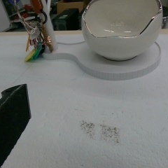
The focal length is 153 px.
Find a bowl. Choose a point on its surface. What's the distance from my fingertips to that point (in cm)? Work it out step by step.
Where the fingertips would meet: pixel (95, 92), depth ≈ 11.2 cm
Bowl: pixel (121, 31), depth ≈ 31.1 cm
Ahead = object depth − fingertip depth = 31.1 − 11.2 = 19.9 cm
Right of the fingertips ≈ 6.8 cm
Down from the fingertips ≈ -11.3 cm
Straight-line distance = √(ahead² + right² + down²) = √(19.9² + 6.8² + (-11.3)²) = 23.9 cm
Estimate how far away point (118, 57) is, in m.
0.257
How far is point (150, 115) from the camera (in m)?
0.197
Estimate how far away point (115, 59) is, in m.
0.272
